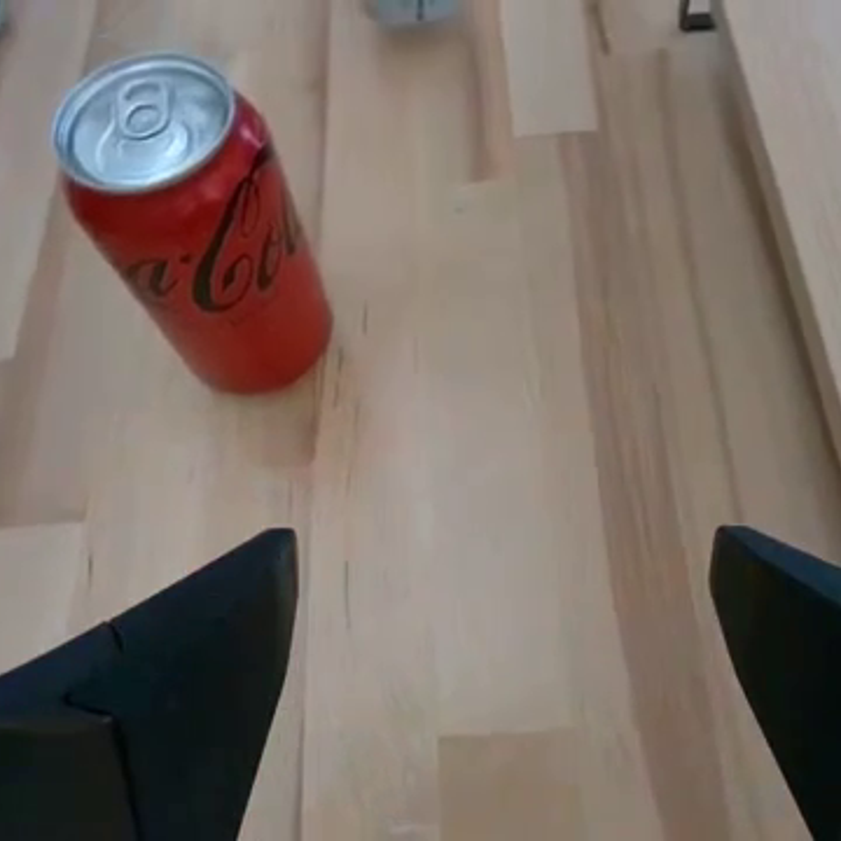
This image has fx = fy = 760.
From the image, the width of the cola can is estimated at 6 cm.
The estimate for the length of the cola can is 13 cm.
